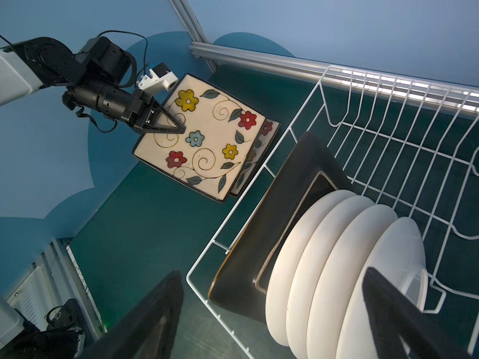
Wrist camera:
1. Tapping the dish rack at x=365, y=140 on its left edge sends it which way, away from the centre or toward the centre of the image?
away from the centre
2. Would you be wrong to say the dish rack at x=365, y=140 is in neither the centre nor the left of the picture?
no
